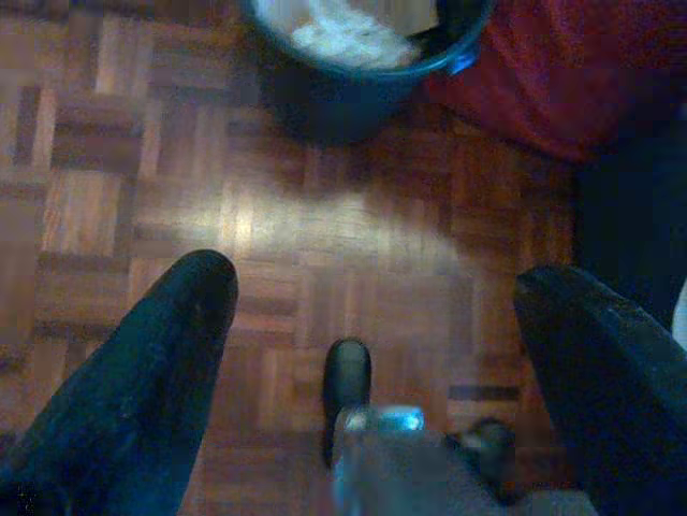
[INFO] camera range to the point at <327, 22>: 54.9 cm
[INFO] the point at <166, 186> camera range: 63.2 cm
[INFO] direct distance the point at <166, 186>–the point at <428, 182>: 40.0 cm
